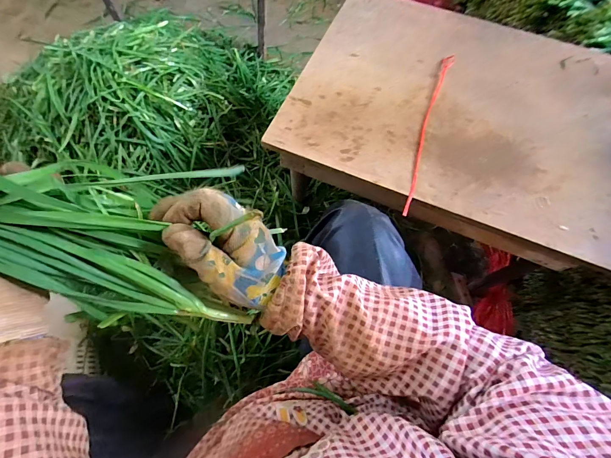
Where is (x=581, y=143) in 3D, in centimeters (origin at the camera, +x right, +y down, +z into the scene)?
(45.0, -13.9, 50.3)

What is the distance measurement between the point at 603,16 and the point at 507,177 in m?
0.580

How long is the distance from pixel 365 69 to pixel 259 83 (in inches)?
20.88

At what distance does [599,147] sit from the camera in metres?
0.503

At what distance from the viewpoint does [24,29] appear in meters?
1.113

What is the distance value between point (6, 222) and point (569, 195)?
0.668 metres

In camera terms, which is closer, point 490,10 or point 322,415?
point 322,415

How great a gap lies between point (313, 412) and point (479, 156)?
455mm

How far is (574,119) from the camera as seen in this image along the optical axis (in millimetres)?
535

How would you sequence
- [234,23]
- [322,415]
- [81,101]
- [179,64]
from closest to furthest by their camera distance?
[322,415] → [81,101] → [179,64] → [234,23]

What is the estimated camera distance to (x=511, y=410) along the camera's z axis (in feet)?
0.713

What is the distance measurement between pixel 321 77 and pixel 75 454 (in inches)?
23.63

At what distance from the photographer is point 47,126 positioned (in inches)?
25.63

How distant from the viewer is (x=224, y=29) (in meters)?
1.141

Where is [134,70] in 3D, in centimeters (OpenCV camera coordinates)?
(-34.7, -32.1, 62.5)

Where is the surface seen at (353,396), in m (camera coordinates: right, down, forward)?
(0.056, 0.197, 0.361)

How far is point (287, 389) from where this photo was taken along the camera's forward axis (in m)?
0.395

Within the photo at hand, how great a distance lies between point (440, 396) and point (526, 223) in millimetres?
346

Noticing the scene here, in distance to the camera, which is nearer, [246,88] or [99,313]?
[99,313]

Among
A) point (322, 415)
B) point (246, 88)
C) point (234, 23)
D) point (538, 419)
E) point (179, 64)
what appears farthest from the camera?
point (234, 23)

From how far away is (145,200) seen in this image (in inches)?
11.92

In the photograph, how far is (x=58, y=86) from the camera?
25.05 inches

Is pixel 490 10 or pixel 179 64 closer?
pixel 179 64
